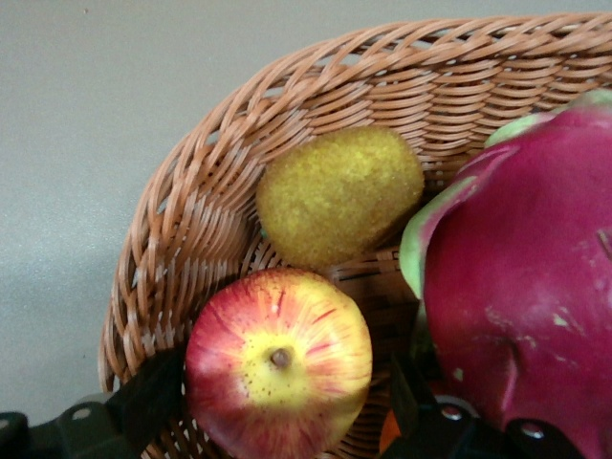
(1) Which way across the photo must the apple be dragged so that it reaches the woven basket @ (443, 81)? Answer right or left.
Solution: Right.
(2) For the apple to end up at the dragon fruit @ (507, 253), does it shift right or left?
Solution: Right.
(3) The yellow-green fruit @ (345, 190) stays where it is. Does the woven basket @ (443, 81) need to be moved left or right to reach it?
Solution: Left.
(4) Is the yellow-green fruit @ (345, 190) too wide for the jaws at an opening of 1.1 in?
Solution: Yes.
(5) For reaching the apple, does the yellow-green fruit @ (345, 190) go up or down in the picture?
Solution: Down.
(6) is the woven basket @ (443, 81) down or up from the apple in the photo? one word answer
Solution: Up.
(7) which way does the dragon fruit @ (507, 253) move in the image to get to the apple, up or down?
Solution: Down.
